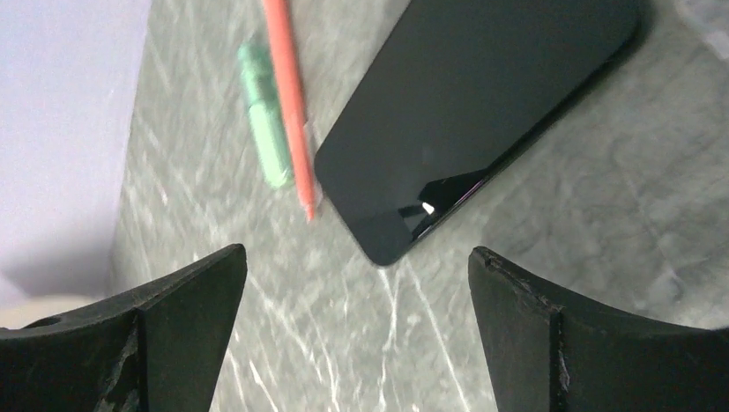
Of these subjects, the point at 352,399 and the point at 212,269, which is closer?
the point at 212,269

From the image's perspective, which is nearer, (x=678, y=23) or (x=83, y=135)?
(x=678, y=23)

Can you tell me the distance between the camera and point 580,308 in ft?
0.269

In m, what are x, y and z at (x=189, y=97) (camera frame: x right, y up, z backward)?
(-0.138, 0.086, -0.303)

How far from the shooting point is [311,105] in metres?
0.207

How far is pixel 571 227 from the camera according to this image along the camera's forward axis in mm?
132

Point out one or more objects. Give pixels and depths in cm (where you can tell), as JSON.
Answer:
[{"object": "thin orange pen", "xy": [291, 92], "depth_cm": 20.3}, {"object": "slim black glass-fronted phone", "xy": [485, 110]}, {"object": "stubby green marker", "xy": [263, 119], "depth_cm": 22.1}]

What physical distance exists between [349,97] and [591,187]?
0.377 ft

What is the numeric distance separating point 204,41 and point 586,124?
25.3 cm

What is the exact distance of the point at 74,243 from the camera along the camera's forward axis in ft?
1.726

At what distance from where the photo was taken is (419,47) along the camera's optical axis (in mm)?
149

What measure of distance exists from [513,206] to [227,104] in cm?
20.7

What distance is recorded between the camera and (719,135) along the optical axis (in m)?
0.101

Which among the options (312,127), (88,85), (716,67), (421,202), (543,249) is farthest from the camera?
(88,85)

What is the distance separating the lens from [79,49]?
31.8 centimetres

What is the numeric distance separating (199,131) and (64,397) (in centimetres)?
26.9

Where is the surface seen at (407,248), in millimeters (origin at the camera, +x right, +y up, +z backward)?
(20, -20, -176)

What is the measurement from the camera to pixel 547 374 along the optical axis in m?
0.082
